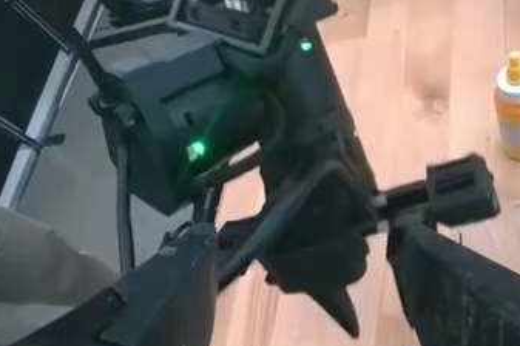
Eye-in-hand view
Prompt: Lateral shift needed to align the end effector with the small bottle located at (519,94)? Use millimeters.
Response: Just about 168 mm to the right.

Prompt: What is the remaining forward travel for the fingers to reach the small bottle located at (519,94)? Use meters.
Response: Close to 0.247 m.

